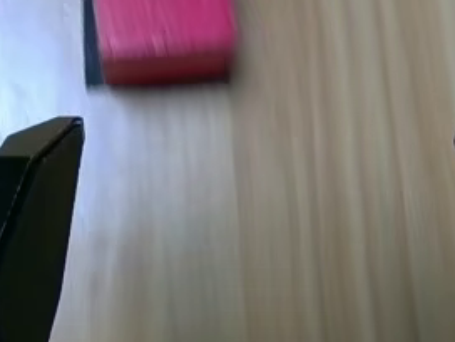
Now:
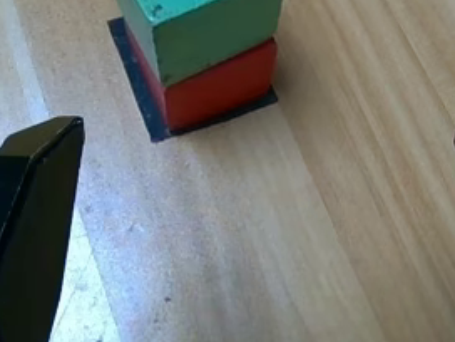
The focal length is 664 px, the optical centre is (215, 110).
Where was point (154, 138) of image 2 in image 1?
[89, 83]
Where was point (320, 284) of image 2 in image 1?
[204, 284]
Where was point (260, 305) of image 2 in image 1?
[137, 287]
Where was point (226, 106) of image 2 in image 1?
[172, 74]
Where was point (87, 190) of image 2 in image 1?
[3, 117]
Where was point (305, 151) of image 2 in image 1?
[237, 145]
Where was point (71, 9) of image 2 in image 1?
out of view
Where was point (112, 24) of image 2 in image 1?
out of view
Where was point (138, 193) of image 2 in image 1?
hidden
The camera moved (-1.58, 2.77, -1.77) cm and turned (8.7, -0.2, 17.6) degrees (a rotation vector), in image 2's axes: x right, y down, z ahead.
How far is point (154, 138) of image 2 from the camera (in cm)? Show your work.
In image 1: (89, 83)
Lens distortion: small
Corrected for the turn = (89, 83) rotated by (-8.7, 0.2, -17.6) degrees = (103, 222)
Disparity in y = 222 - 138 = 84 px
Pixels from centre = 222 - 110 = 112 px
Depth = (focal length * move down - pixels from centre * move ahead) / disparity = (664 * 2.77 - 112 * (-1.77)) / 84 = (1839.28 - (-198.24)) / 84 = 2037.52 / 84 = 24.3 cm
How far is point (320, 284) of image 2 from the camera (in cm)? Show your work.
In image 1: (204, 284)
Lens distortion: small
Corrected for the turn = (204, 284) rotated by (-8.7, 0.2, -17.6) degrees = (278, 390)
Disparity in y = 390 - 284 = 106 px
Pixels from centre = 390 - 110 = 280 px
Depth = (focal length * move down - pixels from centre * move ahead) / disparity = (664 * 2.77 - 280 * (-1.77)) / 106 = (1839.28 - (-495.6)) / 106 = 2334.88 / 106 = 22.0 cm
